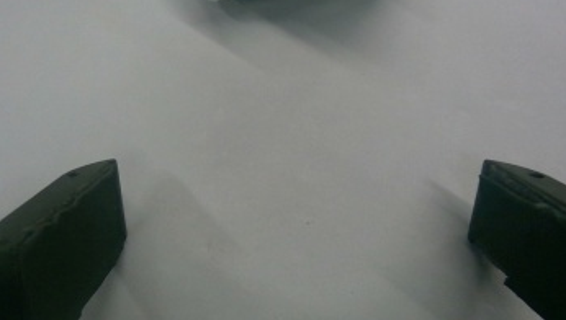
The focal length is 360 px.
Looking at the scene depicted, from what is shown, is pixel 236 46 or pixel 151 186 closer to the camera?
pixel 151 186

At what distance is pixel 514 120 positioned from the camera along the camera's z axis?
0.116m

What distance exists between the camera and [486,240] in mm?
82

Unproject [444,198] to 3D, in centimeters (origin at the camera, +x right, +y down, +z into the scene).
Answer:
(4.6, 1.1, 10.5)

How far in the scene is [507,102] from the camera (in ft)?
0.390

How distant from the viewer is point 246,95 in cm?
11.5

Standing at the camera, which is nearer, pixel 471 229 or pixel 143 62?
pixel 471 229

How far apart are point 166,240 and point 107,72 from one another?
6.2 cm

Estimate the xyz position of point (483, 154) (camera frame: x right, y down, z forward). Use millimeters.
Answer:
(61, -2, 111)

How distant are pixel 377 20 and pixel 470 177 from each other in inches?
2.51

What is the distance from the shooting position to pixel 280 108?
0.372 ft

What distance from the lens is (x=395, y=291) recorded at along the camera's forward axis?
0.308ft

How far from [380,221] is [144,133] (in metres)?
0.075

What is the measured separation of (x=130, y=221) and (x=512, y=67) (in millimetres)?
133

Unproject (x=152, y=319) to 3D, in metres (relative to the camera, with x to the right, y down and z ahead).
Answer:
(-0.033, 0.040, 0.088)

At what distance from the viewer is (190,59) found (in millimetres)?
119

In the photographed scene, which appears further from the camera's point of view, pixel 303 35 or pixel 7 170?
pixel 303 35

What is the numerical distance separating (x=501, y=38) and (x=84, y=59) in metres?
0.147

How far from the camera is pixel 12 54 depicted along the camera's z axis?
0.117 metres

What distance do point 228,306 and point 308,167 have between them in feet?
0.144

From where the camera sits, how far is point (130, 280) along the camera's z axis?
91 millimetres
